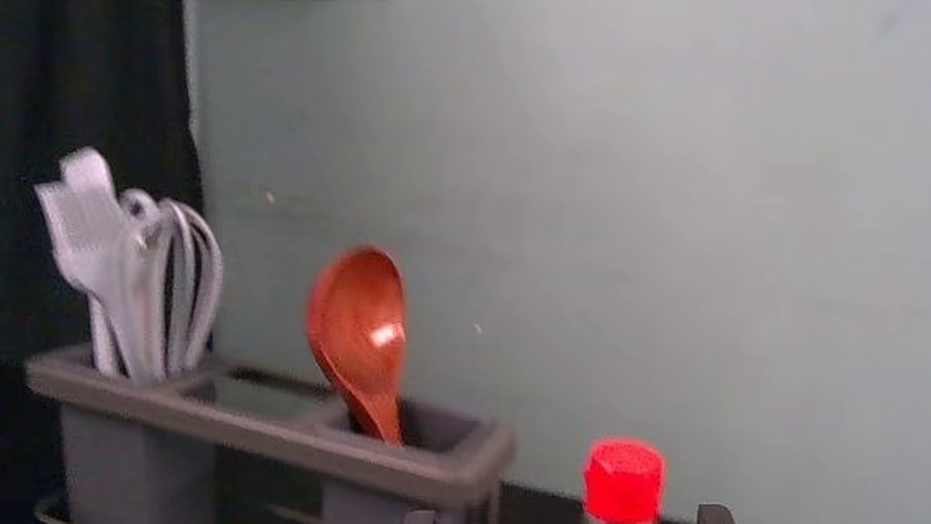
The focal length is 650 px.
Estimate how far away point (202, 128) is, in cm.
91.8
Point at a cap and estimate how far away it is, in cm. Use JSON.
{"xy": [627, 469], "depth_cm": 24.0}
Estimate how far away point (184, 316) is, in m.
0.318
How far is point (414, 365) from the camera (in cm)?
90.3
